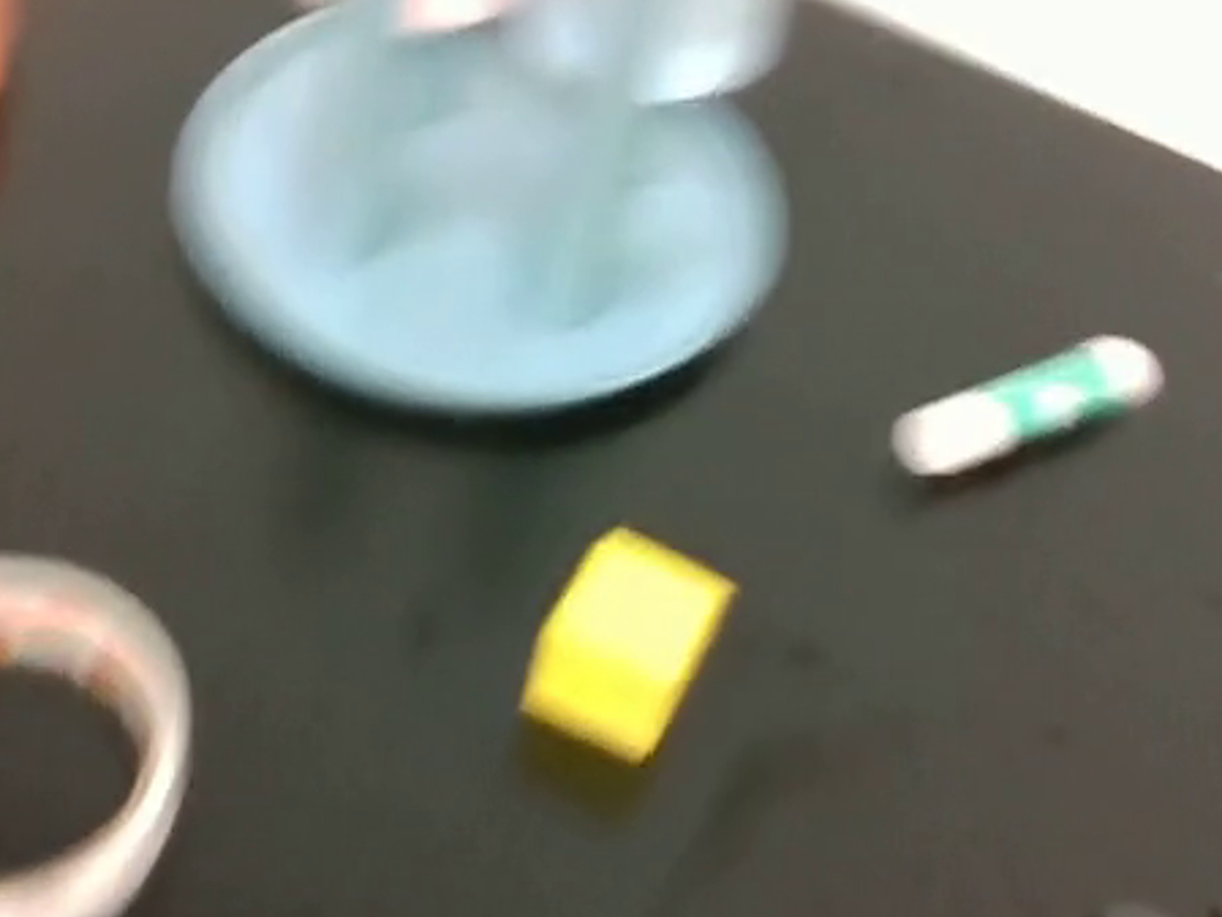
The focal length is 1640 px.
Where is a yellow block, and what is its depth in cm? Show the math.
Pixel: (624, 643)
Opposite edges: (553, 609), (689, 677)
Size in the image = √((689 - 553)² + (677 - 609)²) = 152 px
Real size ≈ 3.4 cm
Distance from the camera = focal length · real size / size in the image = 1640 · 3.4 / 152 = 36.7 cm
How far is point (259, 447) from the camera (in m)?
0.421
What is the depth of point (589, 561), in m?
0.418
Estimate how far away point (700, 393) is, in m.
0.456
